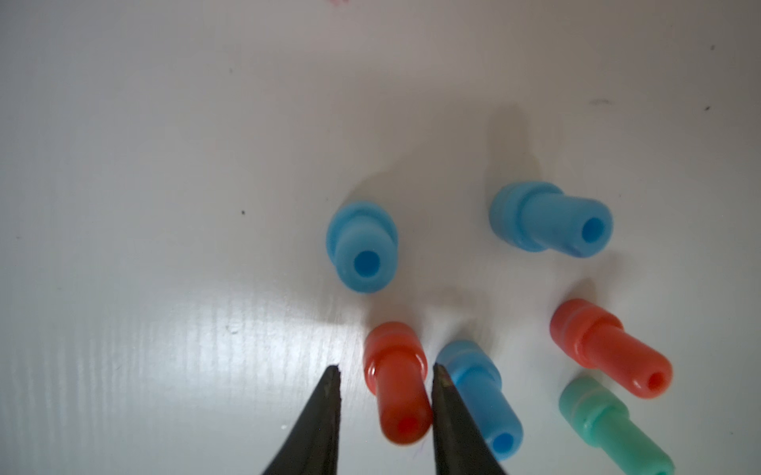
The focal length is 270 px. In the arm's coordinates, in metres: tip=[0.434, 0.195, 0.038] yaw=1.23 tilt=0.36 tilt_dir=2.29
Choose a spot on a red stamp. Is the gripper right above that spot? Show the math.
Red stamp: pixel (395, 381)
Spot straight below the gripper: (388, 384)
Gap right in the picture ~ 0.002 m
Gap up in the picture ~ 0.004 m
Picture right, in the arm's axes = (cos(yaw), sin(yaw)) = (cos(1.23), sin(1.23)) = (0.334, 0.942)
Picture up, in the arm's axes = (-sin(yaw), cos(yaw)) = (-0.942, 0.334)
Move = gap right * picture right + gap up * picture up = 0.002 * (0.334, 0.942) + 0.004 * (-0.942, 0.334) = (-0.003, 0.003) m
Target = tip + move = (0.434, 0.195) + (-0.003, 0.003) = (0.431, 0.198) m
Distance to move = sqrt((-0.003)**2 + 0.003**2) = 0.004 m
Lined up (within 0.02 m)? 0.004 < 0.02, so yes
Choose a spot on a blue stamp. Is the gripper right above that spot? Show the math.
Blue stamp: pixel (477, 395)
Spot straight below the gripper: (388, 384)
Gap right in the picture ~ 0.035 m
Gap up in the picture ~ -0.008 m
Picture right, in the arm's axes = (cos(yaw), sin(yaw)) = (cos(1.23), sin(1.23)) = (0.334, 0.942)
Picture up, in the arm's axes = (-sin(yaw), cos(yaw)) = (-0.942, 0.334)
Move = gap right * picture right + gap up * picture up = 0.035 * (0.334, 0.942) + (-0.008) * (-0.942, 0.334) = (0.019, 0.030) m
Target = tip + move = (0.434, 0.195) + (0.019, 0.030) = (0.453, 0.225) m
Distance to move = sqrt(0.019**2 + 0.030**2) = 0.036 m
Lined up (within 0.02 m)? 0.036 >= 0.02, so no
